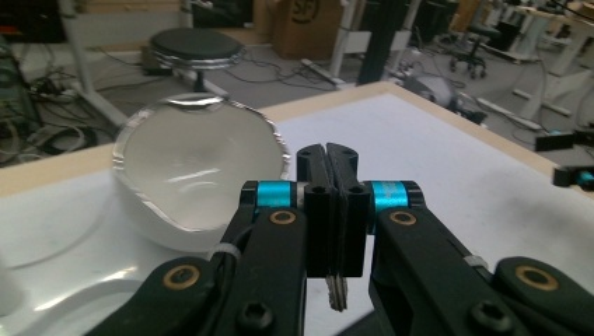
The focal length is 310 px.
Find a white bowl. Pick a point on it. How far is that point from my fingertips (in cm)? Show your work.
Where the fingertips would meet: pixel (323, 188), depth ≈ 11.4 cm
White bowl: pixel (199, 144), depth ≈ 28.4 cm
Ahead = object depth - fingertip depth = 28.4 - 11.4 = 17.0 cm
Right of the fingertips ≈ -10.1 cm
Down from the fingertips ≈ -2.9 cm
Distance = √(ahead² + right² + down²) = √(17.0² + (-10.1)² + (-2.9)²) = 20.0 cm
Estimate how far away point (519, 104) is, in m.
2.699
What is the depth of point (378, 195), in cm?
8.8
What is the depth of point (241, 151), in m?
0.291
